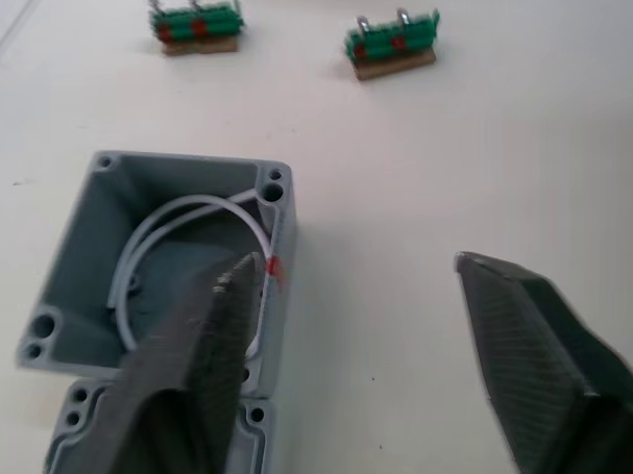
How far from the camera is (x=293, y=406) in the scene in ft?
0.487

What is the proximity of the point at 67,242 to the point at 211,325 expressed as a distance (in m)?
0.095

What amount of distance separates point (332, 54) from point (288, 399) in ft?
0.590

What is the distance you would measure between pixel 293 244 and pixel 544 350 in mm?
117

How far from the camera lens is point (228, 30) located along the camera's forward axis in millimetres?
219

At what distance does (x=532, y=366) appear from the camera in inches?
2.62

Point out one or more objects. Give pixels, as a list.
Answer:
- lid (75, 428)

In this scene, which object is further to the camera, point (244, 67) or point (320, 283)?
point (244, 67)

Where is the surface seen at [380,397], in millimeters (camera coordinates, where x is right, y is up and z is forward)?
(23, -57, 146)

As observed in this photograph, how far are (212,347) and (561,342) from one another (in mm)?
54

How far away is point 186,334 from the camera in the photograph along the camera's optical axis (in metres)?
0.063

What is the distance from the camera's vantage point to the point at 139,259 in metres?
0.163

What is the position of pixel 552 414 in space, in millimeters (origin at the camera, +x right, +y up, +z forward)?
(36, -27, 61)

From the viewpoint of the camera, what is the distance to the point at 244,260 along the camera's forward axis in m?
0.091

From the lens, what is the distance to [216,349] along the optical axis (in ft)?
0.216

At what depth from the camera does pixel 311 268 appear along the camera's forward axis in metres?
0.172

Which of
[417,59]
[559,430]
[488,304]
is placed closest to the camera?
[559,430]

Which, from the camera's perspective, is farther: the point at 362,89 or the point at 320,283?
the point at 362,89
